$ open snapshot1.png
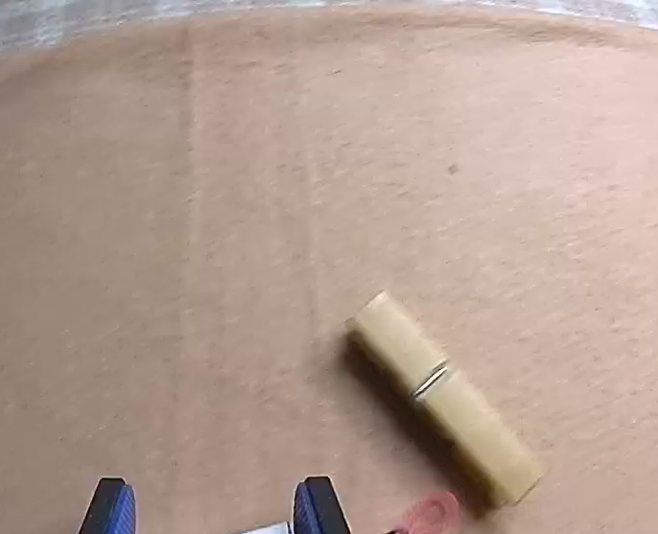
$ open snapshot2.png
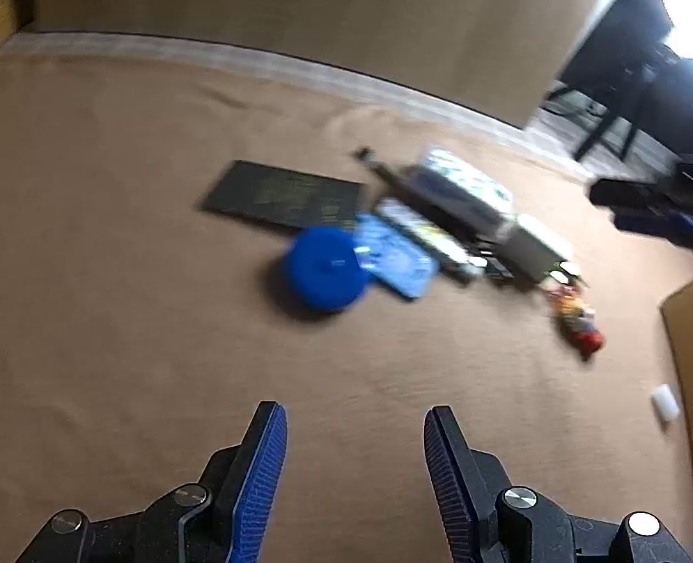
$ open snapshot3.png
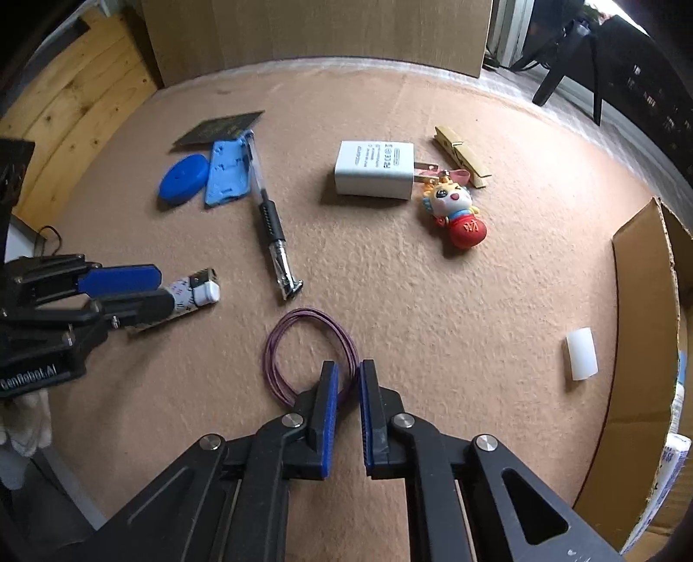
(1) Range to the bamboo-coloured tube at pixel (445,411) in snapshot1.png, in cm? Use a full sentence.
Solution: The bamboo-coloured tube at pixel (445,411) in snapshot1.png has a depth from the camera of 13.2 centimetres.
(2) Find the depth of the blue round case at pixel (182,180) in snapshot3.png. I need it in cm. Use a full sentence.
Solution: The blue round case at pixel (182,180) in snapshot3.png appears at a camera distance of 17.1 centimetres.
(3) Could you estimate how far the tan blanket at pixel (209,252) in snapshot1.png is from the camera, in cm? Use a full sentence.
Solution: The tan blanket at pixel (209,252) in snapshot1.png has a depth from the camera of 15.7 centimetres.
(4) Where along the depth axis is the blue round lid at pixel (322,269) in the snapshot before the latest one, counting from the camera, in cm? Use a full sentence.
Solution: The camera sees the blue round lid at pixel (322,269) in the snapshot before the latest one at a depth of 23.8 centimetres.
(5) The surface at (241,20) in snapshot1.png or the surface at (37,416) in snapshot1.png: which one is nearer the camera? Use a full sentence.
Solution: Between the surface at (37,416) in snapshot1.png and the surface at (241,20) in snapshot1.png, the nearer to the camera turns out to be the surface at (37,416) in snapshot1.png.
